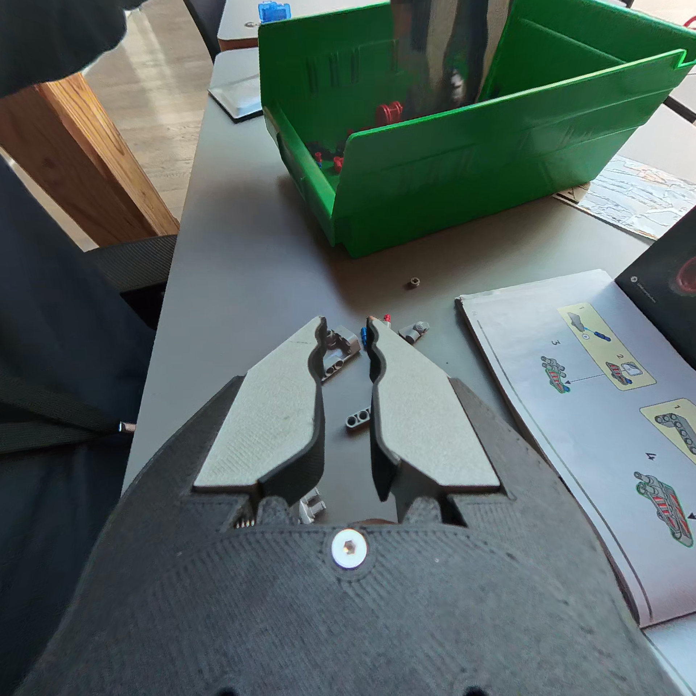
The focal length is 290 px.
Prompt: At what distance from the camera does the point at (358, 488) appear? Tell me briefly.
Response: The point at (358, 488) sits about 16.7 cm away.

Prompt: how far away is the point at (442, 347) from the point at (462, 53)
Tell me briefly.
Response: Just about 26.3 cm.

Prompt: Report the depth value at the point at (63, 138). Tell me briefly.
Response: The point at (63, 138) sits about 63.9 cm away.

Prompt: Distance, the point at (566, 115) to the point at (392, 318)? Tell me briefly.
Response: Roughly 18.3 cm.

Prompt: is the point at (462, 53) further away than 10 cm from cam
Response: Yes.

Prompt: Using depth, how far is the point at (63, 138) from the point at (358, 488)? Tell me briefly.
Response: That's roughly 95.3 cm.

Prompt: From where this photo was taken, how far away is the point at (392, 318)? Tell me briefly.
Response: Approximately 22.4 cm.

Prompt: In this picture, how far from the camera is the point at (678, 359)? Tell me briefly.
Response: It's roughly 19.4 cm from the lens.

